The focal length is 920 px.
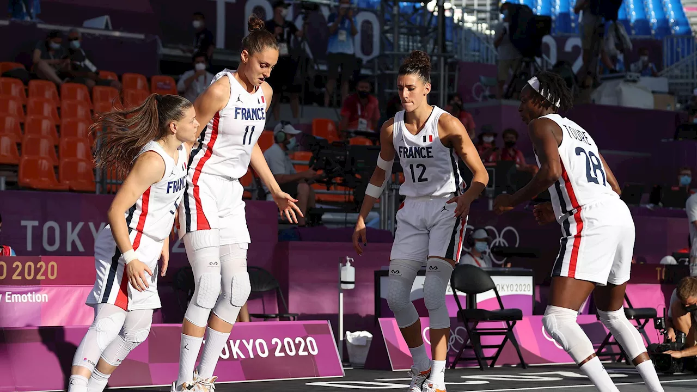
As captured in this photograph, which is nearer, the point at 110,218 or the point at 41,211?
the point at 110,218

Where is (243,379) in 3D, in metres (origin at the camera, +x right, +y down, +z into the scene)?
(-0.88, 1.54, 7.72)

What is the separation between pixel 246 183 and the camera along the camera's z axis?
1318 cm

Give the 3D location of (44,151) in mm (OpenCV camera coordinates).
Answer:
(-4357, -636, 13227)

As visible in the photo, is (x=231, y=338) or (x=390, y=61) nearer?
(x=231, y=338)

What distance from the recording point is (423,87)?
639cm

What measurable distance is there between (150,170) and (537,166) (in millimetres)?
10010

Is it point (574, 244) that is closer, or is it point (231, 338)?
point (574, 244)

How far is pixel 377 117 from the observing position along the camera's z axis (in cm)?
1553

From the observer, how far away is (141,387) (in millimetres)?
7148

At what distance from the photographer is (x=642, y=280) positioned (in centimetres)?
1145

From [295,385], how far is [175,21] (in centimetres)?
1337

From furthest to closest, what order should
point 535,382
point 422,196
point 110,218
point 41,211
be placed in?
point 41,211
point 535,382
point 422,196
point 110,218

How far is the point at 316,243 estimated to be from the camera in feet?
35.6

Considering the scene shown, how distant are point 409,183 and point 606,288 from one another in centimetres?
160

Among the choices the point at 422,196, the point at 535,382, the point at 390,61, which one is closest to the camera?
the point at 422,196

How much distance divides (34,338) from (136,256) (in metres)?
2.37

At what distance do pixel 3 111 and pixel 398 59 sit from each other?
7272 mm

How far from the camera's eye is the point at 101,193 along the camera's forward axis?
1142 centimetres

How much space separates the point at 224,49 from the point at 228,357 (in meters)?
12.1

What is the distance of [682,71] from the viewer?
25641 mm

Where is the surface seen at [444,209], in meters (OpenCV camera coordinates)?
(0.65, 0.09, 6.32)

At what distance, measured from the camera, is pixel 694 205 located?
37.3 ft
